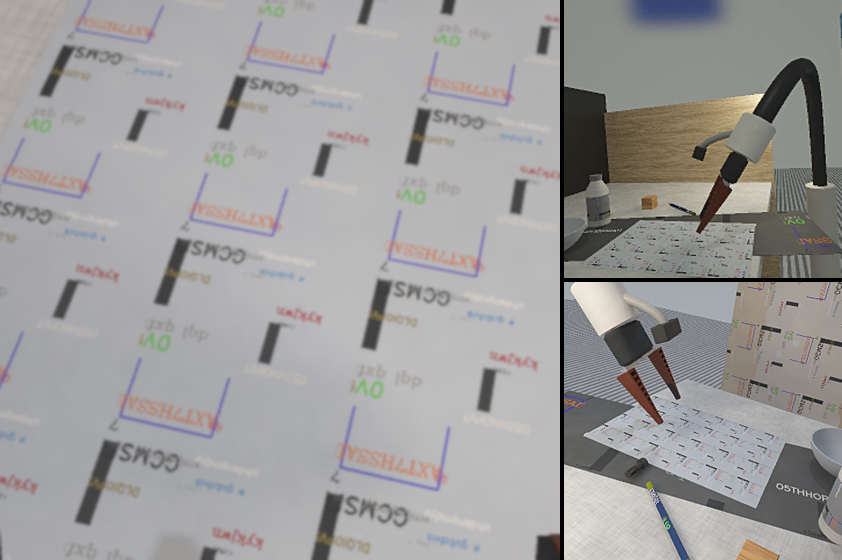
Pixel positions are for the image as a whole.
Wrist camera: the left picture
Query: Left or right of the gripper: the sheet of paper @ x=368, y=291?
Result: right
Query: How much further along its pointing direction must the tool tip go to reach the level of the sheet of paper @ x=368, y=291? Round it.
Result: 0.07 metres
